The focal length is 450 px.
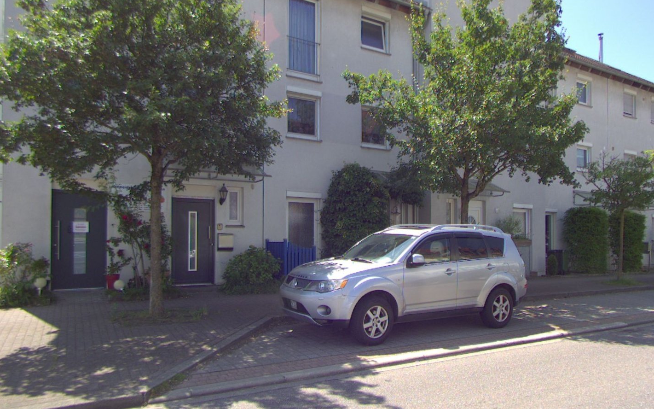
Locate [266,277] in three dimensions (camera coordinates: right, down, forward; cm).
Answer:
(-144, 167, 1066)

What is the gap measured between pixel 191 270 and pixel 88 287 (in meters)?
2.24

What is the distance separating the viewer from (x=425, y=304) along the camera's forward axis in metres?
6.90

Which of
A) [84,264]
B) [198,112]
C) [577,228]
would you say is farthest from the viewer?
[577,228]

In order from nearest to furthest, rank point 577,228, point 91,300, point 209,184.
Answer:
point 91,300 < point 209,184 < point 577,228

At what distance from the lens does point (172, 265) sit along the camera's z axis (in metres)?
10.9

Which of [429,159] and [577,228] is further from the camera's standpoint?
[577,228]

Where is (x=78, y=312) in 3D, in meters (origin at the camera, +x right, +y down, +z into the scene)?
(-4.08, 1.70, 7.42)

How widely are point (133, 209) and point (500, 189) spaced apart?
11756mm

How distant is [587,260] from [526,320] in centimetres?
1087

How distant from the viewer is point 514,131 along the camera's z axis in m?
8.84

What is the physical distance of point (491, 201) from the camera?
15.5m

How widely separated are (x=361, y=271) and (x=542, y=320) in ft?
13.0

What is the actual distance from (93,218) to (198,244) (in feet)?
7.84

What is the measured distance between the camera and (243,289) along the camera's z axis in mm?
10186

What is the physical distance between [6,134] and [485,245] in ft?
24.0

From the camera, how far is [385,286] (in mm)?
6396

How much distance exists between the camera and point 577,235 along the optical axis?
56.2ft

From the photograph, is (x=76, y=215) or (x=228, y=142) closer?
(x=228, y=142)

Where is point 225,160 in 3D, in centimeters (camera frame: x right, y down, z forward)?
(-174, -73, 788)

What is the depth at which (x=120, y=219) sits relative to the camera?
9284 millimetres

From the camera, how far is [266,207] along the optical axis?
473 inches
